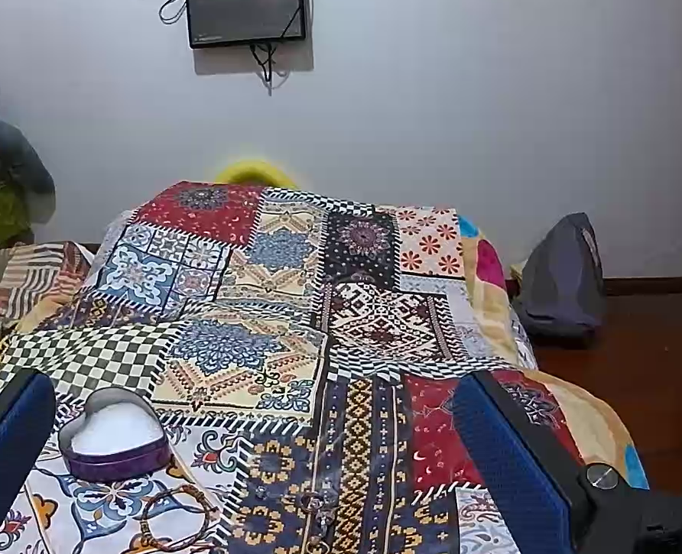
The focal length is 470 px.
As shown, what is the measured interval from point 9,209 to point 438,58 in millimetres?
1737

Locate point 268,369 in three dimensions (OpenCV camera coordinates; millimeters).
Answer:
(-75, 99, 494)

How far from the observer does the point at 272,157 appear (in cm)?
162.3

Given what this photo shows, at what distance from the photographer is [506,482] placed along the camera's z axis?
3.68 inches

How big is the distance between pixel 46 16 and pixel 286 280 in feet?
5.004

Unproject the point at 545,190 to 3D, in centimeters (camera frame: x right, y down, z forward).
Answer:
(77.8, -30.3, 163.7)

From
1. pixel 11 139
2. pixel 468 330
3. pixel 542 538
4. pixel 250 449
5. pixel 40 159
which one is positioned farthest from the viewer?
pixel 40 159

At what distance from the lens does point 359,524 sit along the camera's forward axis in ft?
1.107

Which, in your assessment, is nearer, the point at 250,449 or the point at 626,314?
the point at 250,449

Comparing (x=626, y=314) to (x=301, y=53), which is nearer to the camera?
(x=301, y=53)

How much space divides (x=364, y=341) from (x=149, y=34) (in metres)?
1.381

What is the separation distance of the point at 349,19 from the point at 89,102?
1019 mm

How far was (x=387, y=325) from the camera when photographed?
0.759 m

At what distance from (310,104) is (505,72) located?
69.9 cm

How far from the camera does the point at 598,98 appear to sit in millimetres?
1465

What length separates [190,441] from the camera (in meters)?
0.420

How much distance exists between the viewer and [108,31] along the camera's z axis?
140.2 centimetres

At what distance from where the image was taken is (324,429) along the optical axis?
42.9 centimetres

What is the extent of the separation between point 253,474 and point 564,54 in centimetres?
164.3

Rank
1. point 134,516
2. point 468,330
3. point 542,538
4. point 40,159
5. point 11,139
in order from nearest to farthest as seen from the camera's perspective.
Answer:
point 542,538 → point 134,516 → point 468,330 → point 11,139 → point 40,159

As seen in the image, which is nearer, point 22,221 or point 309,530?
point 309,530

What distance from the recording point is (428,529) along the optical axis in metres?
0.302

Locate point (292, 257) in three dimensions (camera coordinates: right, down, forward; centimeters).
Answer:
(-8.9, -3.7, 86.9)
